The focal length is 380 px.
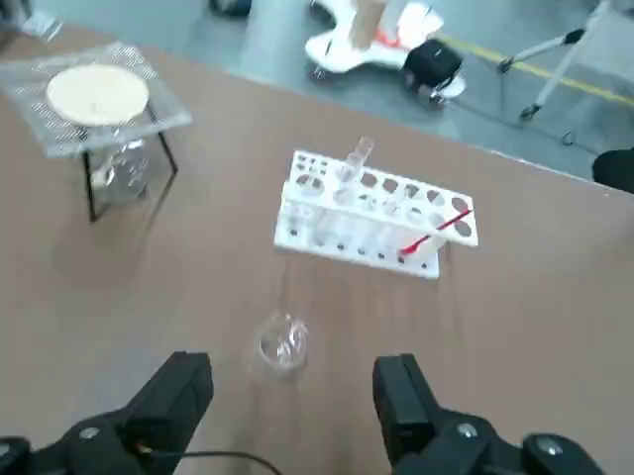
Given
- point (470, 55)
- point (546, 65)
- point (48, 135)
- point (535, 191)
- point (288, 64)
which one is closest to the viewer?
point (48, 135)

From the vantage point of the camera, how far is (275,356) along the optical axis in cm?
39.7

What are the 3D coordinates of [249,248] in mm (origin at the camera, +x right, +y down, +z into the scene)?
(-84, 9, 455)

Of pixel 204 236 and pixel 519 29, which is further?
pixel 519 29

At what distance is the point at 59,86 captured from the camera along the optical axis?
0.34 metres

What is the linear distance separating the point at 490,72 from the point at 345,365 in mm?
2555

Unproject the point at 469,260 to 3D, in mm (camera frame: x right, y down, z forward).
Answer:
(210, 27, 540)

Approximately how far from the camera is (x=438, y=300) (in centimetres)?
49.0

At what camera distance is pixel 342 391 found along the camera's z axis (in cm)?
39.8

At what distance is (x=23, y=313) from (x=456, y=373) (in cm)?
45.4

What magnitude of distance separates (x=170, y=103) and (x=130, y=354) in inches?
9.62

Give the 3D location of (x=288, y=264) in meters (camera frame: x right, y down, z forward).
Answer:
(-0.037, 0.028, 0.458)

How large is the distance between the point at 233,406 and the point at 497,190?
1.727ft

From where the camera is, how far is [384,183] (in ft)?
1.58

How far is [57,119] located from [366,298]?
0.36 m

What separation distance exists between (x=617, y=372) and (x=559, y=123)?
7.449ft

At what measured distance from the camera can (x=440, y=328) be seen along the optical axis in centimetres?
47.0

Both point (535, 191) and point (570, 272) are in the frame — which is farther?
point (535, 191)

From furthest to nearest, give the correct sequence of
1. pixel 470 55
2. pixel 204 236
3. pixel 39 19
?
1. pixel 470 55
2. pixel 39 19
3. pixel 204 236

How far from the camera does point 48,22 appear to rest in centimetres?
55.1

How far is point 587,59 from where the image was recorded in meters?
2.02

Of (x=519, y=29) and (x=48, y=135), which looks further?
(x=519, y=29)

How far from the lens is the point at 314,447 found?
0.36 metres
